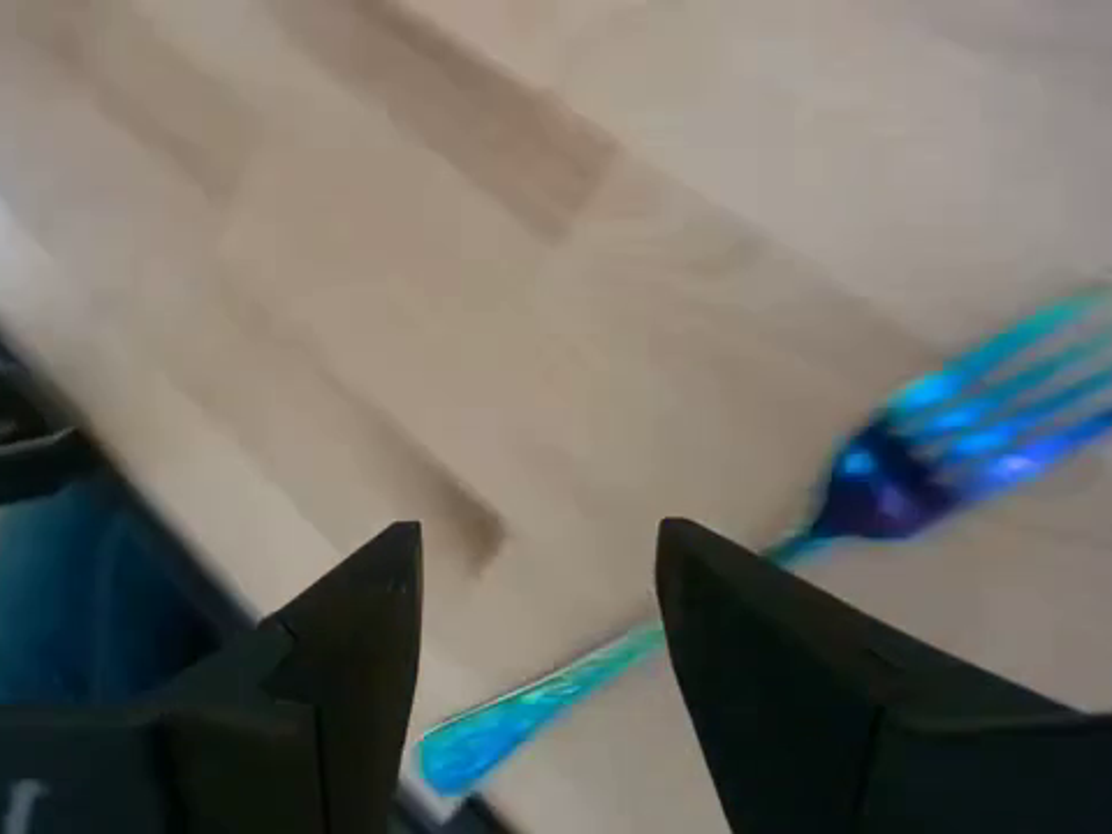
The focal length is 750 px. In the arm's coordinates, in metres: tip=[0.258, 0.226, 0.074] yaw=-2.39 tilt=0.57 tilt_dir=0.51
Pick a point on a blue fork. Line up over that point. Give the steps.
Blue fork: pixel (925, 452)
Going straight down, the gripper lands at: (686, 435)
Gap right in the picture ≈ 0.048 m
Gap up in the picture ≈ 0.003 m
Picture right, in the arm's axes = (cos(yaw), sin(yaw)) = (cos(-2.39), sin(-2.39)) = (-0.731, -0.683)
Picture up, in the arm's axes = (-sin(yaw), cos(yaw)) = (0.683, -0.731)
Move = gap right * picture right + gap up * picture up = 0.048 * (-0.731, -0.683) + 0.003 * (0.683, -0.731) = (-0.033, -0.035) m
Goal = tip + move = (0.258, 0.226) + (-0.033, -0.035) = (0.225, 0.191) m
Distance to move = sqrt((-0.033)^2 + (-0.035)^2) = 0.048 m
Lined up to begin with (within 0.02 m)? 0.048 >= 0.02, so no
